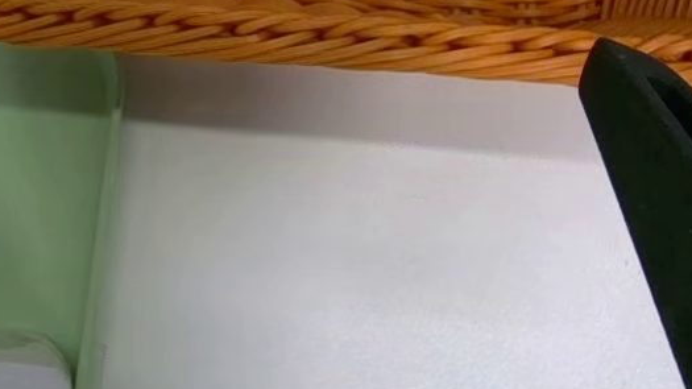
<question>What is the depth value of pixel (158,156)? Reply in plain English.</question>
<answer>By my estimate, pixel (158,156) is 12.8 inches from the camera.</answer>
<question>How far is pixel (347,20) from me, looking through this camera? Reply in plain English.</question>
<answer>In camera coordinates, pixel (347,20) has a depth of 9.6 inches.</answer>
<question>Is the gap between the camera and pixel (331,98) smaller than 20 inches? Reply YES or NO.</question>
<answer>YES.</answer>
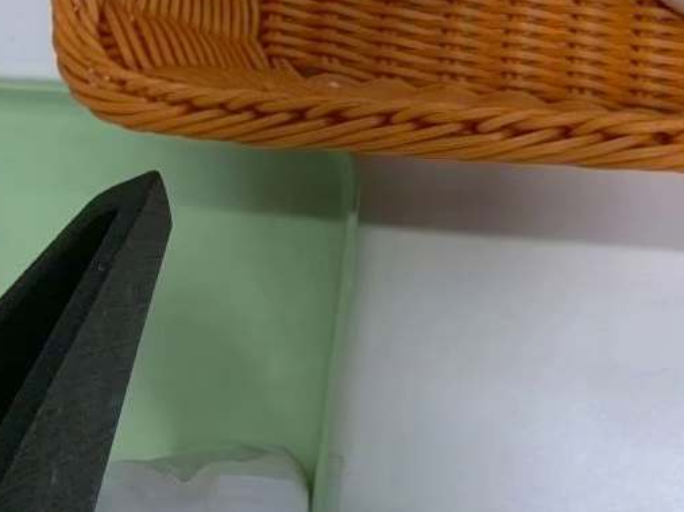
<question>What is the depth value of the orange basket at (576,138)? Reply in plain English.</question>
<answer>By my estimate, the orange basket at (576,138) is 9.0 inches from the camera.</answer>
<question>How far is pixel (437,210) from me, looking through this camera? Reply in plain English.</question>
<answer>In camera coordinates, pixel (437,210) has a depth of 12.8 inches.</answer>
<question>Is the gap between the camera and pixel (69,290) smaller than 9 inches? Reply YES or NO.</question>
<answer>YES.</answer>
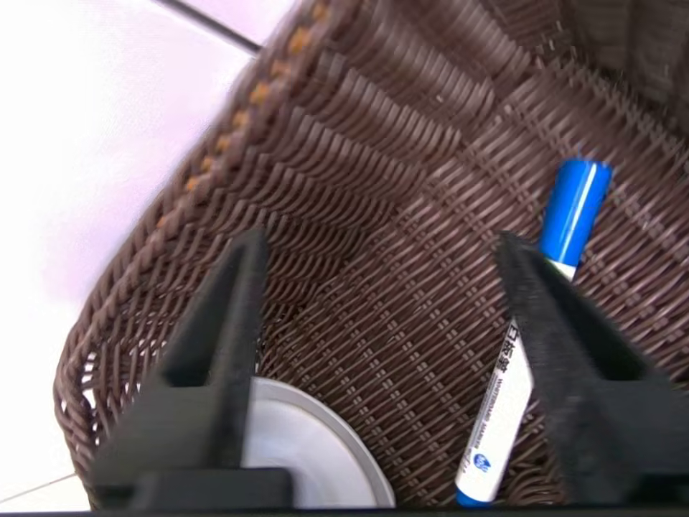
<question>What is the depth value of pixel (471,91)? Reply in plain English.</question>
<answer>By my estimate, pixel (471,91) is 7.7 inches from the camera.</answer>
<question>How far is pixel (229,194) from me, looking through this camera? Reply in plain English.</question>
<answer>In camera coordinates, pixel (229,194) has a depth of 6.7 inches.</answer>
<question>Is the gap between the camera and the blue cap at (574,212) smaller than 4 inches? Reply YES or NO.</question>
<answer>NO.</answer>
